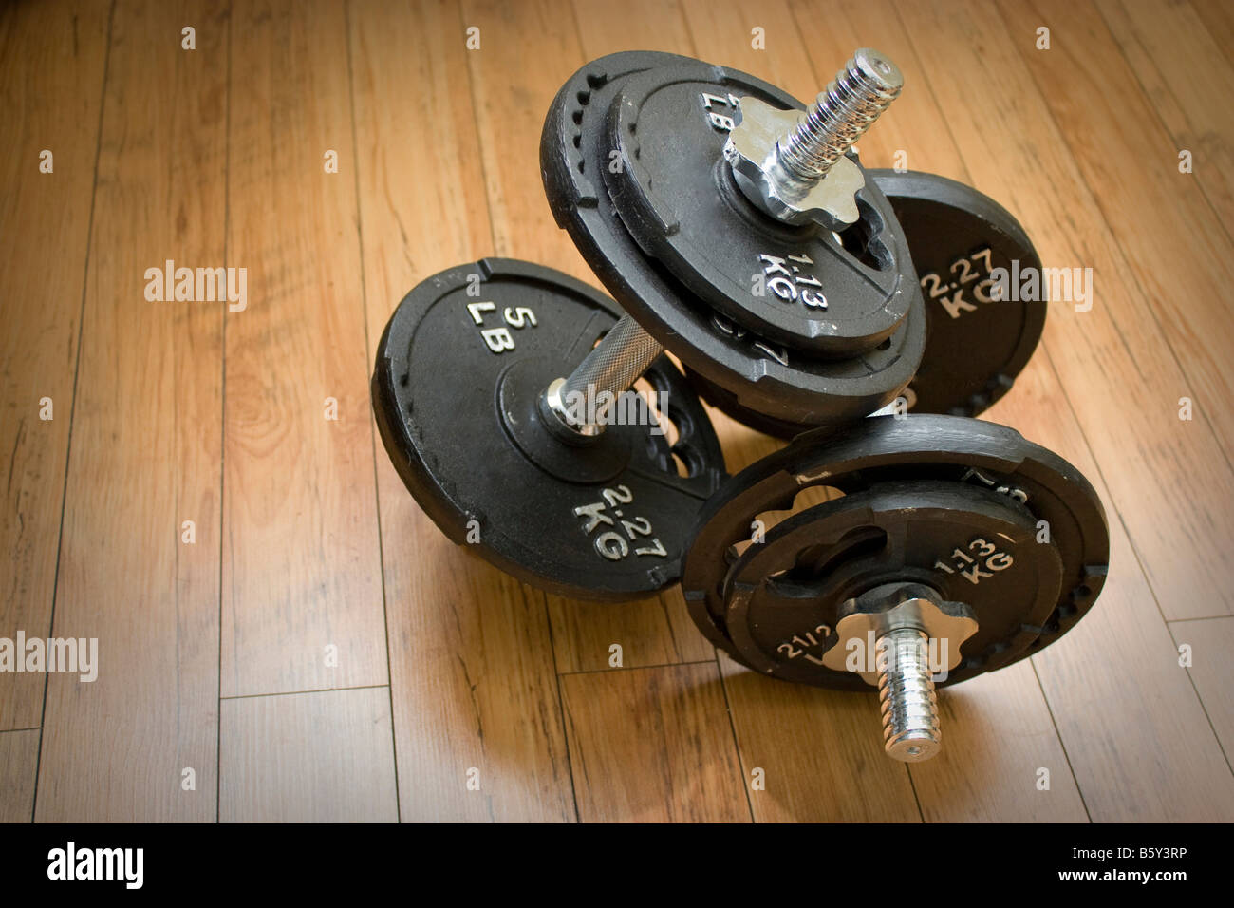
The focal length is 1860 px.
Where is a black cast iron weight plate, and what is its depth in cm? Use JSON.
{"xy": [888, 477], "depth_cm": 85.2}
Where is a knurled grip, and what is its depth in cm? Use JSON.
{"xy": [613, 362], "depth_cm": 93.2}
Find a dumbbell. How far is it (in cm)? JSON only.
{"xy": [547, 422], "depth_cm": 97.1}
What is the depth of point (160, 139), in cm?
113.6
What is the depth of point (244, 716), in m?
0.93
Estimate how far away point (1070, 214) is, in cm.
120.9
